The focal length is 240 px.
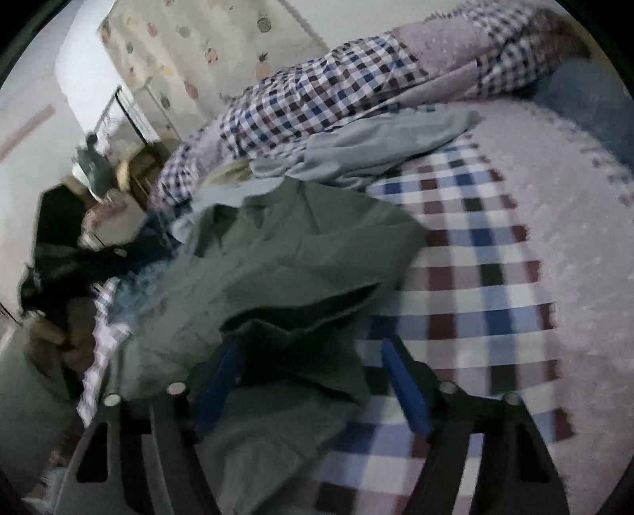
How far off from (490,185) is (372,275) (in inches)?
6.57

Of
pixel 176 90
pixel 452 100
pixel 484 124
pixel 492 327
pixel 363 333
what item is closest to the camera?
pixel 492 327

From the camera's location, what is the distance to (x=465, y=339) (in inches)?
5.33

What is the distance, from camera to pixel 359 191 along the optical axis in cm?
27.9

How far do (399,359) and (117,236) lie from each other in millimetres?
1632

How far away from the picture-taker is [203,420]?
6.2cm

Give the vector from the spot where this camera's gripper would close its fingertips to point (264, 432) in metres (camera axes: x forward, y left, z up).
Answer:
(0.003, 0.032, -0.065)

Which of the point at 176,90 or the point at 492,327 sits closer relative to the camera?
the point at 492,327

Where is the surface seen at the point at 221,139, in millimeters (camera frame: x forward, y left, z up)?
(632, 282, 419)

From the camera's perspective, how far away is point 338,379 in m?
0.141

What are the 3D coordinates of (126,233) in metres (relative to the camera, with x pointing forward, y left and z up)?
(1.189, 1.164, 0.264)

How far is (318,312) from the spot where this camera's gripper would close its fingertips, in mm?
35

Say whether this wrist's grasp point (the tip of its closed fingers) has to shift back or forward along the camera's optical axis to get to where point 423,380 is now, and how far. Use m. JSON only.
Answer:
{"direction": "back", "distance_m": 0.055}

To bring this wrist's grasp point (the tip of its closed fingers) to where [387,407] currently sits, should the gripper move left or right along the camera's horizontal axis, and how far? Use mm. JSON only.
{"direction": "right", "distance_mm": 45}

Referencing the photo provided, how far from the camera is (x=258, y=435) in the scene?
0.131 metres

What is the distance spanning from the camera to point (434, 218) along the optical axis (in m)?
0.208

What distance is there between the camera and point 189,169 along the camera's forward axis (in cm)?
71.3

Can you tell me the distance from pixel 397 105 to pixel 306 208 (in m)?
0.300

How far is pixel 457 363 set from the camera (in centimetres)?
12.9

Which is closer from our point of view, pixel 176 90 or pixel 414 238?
pixel 414 238

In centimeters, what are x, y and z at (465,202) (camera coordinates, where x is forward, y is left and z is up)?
(19.8, -15.0, 7.2)

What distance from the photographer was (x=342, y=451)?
0.388ft

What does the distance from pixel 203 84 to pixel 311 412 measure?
136.9cm

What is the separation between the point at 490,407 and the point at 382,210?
0.666 feet

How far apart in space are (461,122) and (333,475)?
446mm

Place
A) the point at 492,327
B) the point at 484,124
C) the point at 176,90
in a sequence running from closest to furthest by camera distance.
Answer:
the point at 492,327
the point at 484,124
the point at 176,90

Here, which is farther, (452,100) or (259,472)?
(452,100)
